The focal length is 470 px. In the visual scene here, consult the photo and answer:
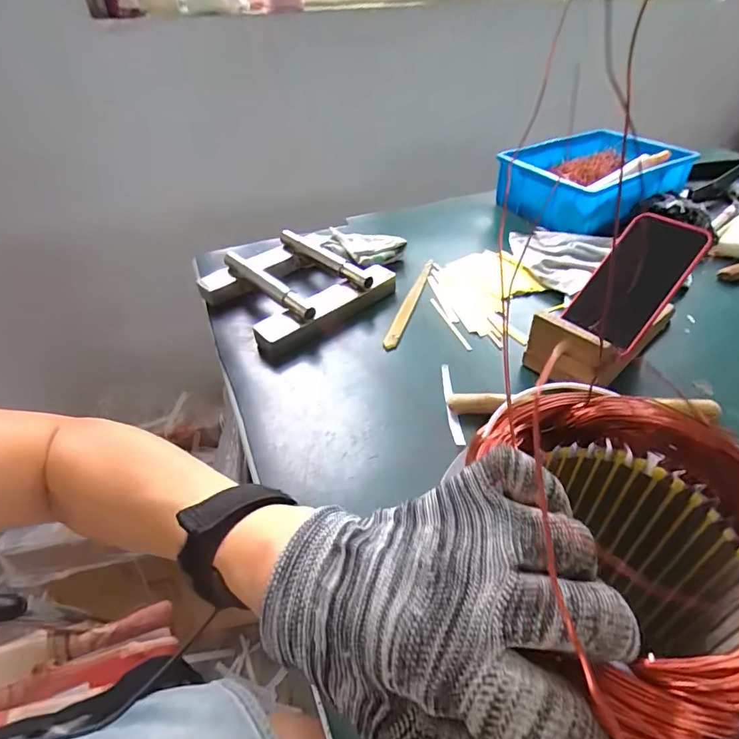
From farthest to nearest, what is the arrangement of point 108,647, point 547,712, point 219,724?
point 108,647 → point 219,724 → point 547,712

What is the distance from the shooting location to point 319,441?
0.440 meters

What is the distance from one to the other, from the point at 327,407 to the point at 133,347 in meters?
1.080

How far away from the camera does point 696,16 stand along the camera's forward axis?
1296 mm

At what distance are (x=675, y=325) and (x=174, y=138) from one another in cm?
108.2

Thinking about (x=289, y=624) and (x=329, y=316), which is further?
(x=329, y=316)

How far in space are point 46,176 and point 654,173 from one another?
4.654ft

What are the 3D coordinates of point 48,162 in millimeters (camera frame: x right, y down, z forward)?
(-831, -539, 1212)

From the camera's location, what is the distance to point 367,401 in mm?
477

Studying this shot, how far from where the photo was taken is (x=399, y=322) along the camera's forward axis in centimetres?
56.7

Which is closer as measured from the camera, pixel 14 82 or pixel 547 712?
pixel 547 712

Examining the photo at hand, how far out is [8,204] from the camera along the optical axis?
1.299m

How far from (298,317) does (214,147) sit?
0.769m

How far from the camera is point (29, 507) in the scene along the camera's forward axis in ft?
0.913

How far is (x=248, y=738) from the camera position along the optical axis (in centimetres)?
42.1

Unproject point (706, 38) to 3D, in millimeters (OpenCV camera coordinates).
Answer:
(996, -979, 1351)

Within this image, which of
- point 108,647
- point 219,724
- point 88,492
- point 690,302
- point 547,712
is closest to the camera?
point 547,712

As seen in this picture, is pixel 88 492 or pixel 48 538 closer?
pixel 88 492

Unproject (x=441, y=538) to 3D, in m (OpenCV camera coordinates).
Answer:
(0.025, 0.058, 0.160)

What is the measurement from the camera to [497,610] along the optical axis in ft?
0.448

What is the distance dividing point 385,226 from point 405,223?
0.037 metres

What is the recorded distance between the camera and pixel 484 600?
139 millimetres

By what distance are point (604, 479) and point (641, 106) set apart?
5.663ft
